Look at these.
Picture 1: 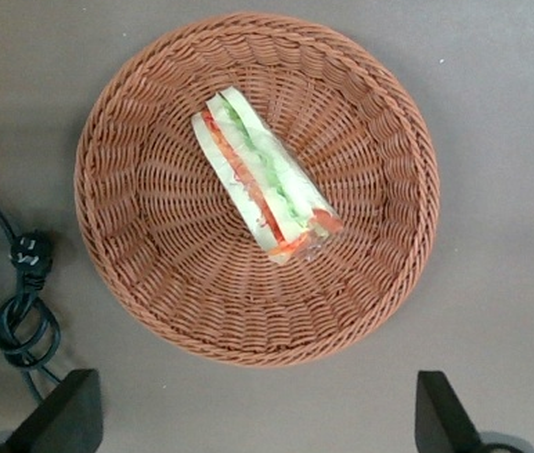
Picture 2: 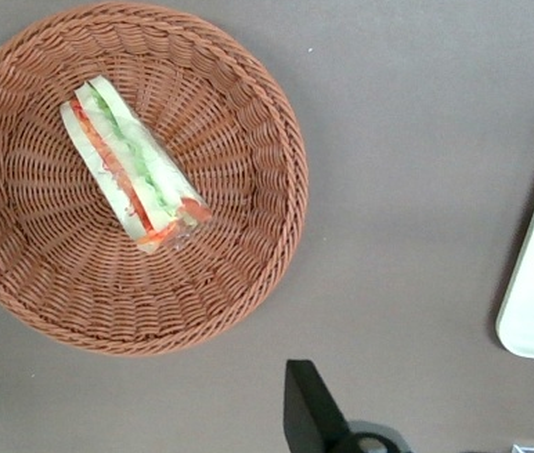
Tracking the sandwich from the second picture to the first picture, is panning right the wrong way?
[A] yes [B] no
B
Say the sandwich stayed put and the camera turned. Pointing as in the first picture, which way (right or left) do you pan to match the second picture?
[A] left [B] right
B
